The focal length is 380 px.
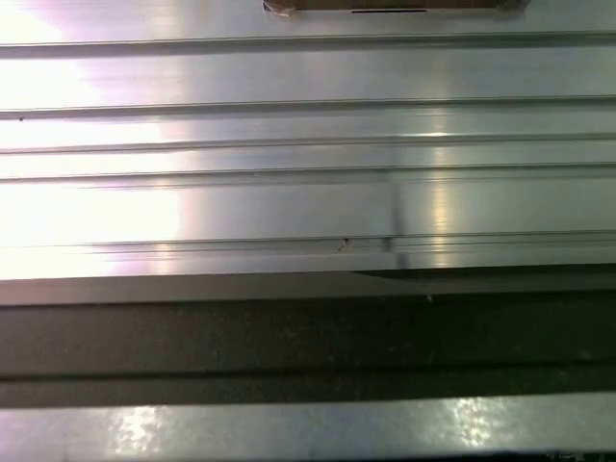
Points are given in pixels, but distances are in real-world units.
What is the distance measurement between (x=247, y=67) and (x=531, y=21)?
0.552 ft

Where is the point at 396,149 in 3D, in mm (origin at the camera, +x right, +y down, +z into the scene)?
(53, -52, 231)

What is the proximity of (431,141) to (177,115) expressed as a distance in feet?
0.50

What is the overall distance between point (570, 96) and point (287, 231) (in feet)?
0.62

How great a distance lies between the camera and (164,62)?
0.22 metres

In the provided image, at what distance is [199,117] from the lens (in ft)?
0.73

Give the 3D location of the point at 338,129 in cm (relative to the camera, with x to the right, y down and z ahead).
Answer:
(1.8, -6.3, 22.6)

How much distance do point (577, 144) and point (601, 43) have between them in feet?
0.19

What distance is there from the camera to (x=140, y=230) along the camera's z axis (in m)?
0.24

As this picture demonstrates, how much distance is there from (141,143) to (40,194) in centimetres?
7.6

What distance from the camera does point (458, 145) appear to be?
0.23 m

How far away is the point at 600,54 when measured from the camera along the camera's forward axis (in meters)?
0.22

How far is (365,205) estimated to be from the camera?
242 mm

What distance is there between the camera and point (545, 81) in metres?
0.22

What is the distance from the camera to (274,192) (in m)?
0.24

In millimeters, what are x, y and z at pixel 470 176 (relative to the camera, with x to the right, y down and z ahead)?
(103, -38, 241)

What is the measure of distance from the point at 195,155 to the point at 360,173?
0.329ft

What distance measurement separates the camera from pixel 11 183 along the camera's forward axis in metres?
0.23
